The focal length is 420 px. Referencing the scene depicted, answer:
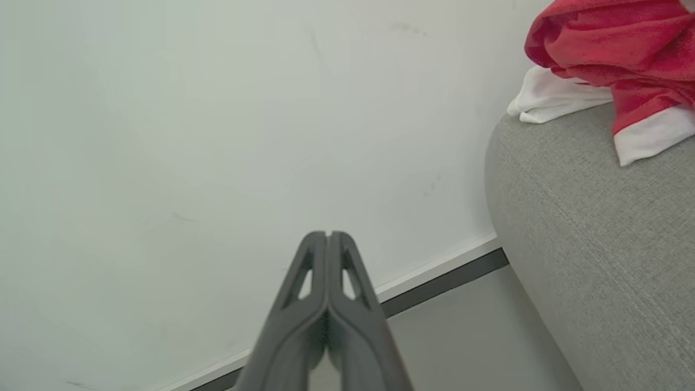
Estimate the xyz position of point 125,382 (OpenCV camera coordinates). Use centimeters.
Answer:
(-46.8, 39.3, 82.7)

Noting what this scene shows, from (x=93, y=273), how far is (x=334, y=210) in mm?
432

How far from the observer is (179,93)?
0.555m

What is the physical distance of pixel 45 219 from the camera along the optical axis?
2.082 feet

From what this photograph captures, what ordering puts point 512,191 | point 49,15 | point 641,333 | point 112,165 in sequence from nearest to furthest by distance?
1. point 641,333
2. point 512,191
3. point 49,15
4. point 112,165

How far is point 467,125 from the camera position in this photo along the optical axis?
59.8 cm

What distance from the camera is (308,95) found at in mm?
565

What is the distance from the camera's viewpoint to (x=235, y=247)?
678 mm

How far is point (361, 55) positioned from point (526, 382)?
0.484 metres

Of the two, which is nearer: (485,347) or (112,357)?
(485,347)

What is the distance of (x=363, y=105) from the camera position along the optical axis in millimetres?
576

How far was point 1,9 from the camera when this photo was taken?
19.42 inches

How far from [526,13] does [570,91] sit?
220mm

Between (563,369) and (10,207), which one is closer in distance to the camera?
(563,369)

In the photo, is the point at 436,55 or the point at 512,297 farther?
the point at 512,297

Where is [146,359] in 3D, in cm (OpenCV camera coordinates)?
(-40.6, 32.9, 79.7)

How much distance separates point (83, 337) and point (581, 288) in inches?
33.33

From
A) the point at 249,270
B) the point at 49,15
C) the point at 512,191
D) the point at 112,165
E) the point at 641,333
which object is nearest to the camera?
the point at 641,333

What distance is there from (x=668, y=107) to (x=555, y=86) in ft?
0.408

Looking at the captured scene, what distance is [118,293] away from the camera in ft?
2.335

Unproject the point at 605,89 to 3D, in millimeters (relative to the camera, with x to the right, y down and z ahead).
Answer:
(205, -85, 342)

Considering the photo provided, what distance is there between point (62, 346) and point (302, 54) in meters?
0.730

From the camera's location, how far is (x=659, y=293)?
0.731 feet
